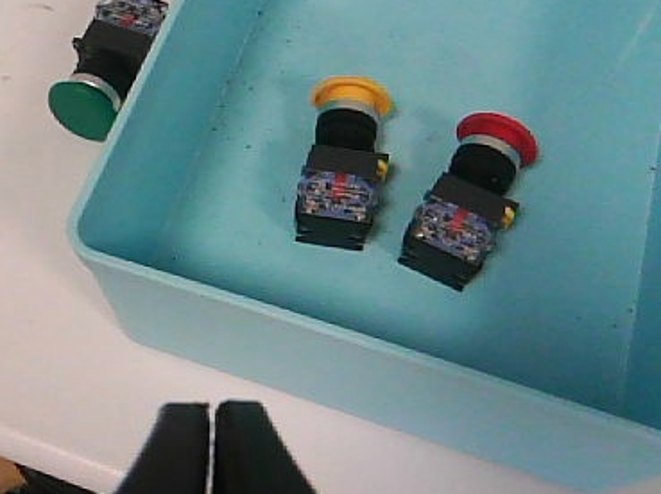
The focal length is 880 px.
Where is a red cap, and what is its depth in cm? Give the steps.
Pixel: (498, 126)
Endpoints: (464, 118), (538, 151)
Apparent size = √((538 - 464)² + (151 - 118)²) = 81 px
Physical size ≈ 3.6 cm
Distance from the camera = focal length × physical size / apparent size = 880 × 3.6 / 81 = 39.1 cm
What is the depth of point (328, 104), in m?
0.42
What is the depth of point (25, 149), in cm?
44.7
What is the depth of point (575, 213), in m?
0.42
